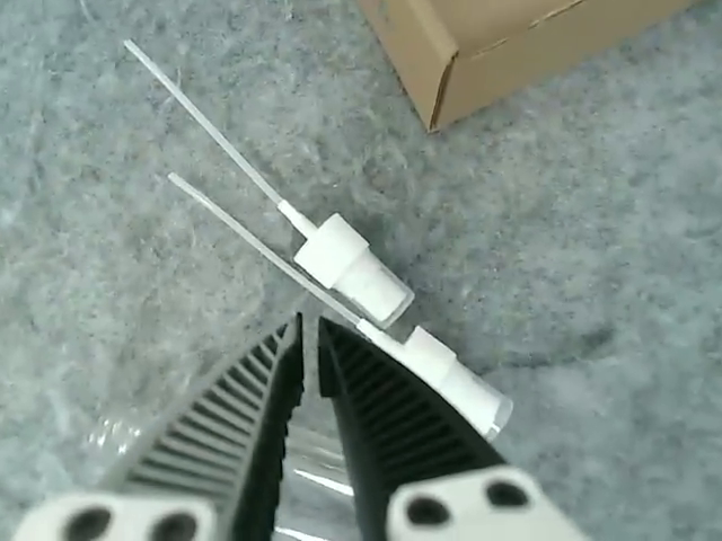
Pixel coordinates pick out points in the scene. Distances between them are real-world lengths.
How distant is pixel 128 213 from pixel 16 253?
1.77 inches

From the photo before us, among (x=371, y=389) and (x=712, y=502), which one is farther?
(x=712, y=502)

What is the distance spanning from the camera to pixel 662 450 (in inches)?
6.72

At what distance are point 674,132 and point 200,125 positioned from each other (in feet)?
0.57

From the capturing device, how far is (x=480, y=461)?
0.08 meters

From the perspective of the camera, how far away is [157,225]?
0.621 feet

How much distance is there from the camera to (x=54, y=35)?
20.3cm

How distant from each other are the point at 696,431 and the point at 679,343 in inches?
1.17

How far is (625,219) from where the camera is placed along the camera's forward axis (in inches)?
7.10

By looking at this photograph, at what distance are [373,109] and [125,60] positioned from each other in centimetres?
9.9

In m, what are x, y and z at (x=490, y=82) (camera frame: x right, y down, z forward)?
(0.043, -0.064, 0.168)

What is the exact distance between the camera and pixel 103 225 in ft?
0.62

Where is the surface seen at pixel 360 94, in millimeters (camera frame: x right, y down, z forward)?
(0, -68, 191)

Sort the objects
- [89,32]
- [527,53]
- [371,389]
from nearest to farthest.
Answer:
[371,389] → [527,53] → [89,32]

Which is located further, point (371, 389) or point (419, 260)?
point (419, 260)

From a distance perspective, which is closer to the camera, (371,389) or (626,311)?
(371,389)

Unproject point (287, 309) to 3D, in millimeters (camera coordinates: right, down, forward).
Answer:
(-26, 12, 183)

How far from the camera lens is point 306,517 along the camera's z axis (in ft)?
0.57

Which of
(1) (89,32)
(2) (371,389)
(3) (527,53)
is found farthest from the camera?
(1) (89,32)

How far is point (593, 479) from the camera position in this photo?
171 millimetres

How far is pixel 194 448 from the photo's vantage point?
0.09 m

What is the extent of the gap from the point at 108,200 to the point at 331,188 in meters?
0.08

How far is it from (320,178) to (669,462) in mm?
154
